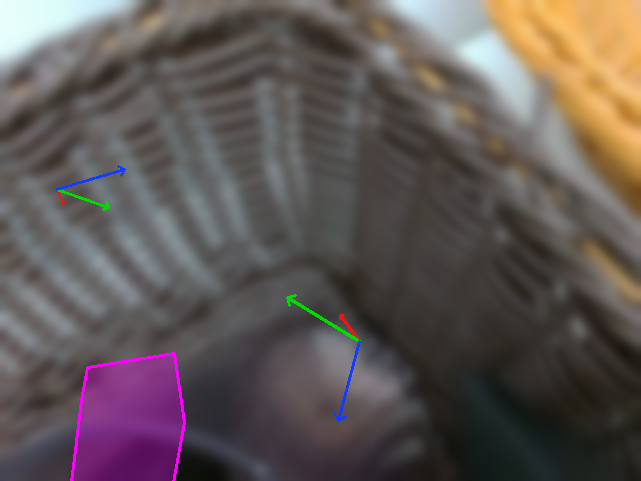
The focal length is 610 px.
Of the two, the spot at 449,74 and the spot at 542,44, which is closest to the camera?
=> The spot at 449,74 sits closer.
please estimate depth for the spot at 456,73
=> Roughly 13.3 cm from the viewpoint.
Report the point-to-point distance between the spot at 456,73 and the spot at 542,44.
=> That's roughly 5.2 cm.
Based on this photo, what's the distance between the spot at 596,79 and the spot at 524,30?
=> Looks like 2.4 cm.
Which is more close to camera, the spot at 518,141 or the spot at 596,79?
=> Looks like the spot at 518,141.
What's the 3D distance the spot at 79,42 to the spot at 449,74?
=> Around 9.2 cm, point to point.
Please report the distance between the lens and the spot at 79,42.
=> 15.4 cm from the camera.
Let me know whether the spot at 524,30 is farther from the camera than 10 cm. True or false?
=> true
